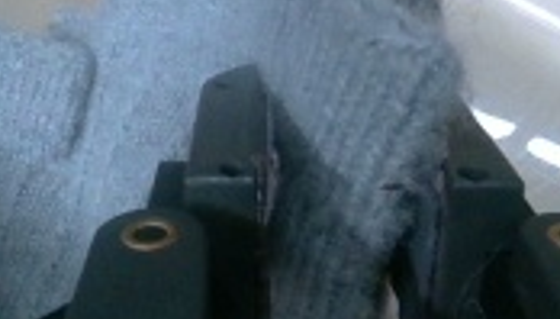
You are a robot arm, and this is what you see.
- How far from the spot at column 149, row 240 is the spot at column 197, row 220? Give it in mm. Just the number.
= 6
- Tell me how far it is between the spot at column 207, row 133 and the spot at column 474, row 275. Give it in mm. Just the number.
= 35
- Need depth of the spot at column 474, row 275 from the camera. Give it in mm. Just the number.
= 79
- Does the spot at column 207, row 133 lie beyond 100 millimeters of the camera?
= No.
